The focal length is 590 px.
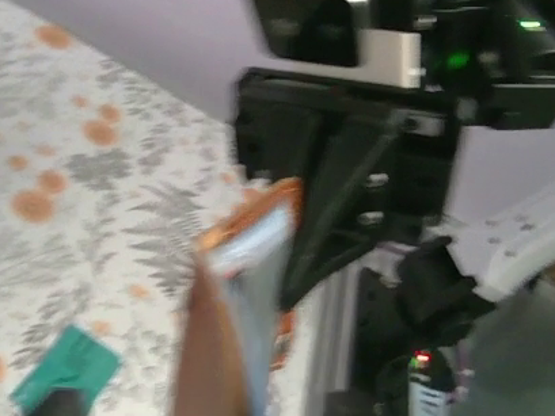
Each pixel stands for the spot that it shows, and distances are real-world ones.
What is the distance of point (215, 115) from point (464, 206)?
40.5 centimetres

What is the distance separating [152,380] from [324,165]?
33.8cm

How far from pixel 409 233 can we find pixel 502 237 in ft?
1.000

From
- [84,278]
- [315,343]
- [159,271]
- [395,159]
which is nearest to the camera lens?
[395,159]

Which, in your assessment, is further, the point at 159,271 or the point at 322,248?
the point at 159,271

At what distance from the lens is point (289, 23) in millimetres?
225

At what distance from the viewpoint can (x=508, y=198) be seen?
0.910 m

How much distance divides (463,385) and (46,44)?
643 mm

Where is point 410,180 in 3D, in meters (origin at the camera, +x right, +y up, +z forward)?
(0.056, 0.012, 0.263)

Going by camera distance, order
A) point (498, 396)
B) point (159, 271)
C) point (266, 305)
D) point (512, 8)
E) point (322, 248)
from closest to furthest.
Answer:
point (266, 305) → point (322, 248) → point (512, 8) → point (159, 271) → point (498, 396)

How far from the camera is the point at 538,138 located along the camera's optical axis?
33.27 inches

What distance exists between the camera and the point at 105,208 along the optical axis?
59.0 centimetres

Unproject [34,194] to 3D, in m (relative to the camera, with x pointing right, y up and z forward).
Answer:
(-0.239, 0.013, 0.552)

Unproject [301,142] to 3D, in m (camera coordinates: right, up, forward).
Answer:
(0.009, 0.026, 0.237)

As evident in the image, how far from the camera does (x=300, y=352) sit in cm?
60.7

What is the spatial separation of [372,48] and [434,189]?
0.219 feet

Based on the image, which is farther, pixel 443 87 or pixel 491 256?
pixel 491 256

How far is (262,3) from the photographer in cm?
21.6

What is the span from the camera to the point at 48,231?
1.755 ft

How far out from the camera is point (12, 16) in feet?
2.332

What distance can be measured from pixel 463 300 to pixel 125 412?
1.040 ft

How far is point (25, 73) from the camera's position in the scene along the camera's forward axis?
65.5 centimetres
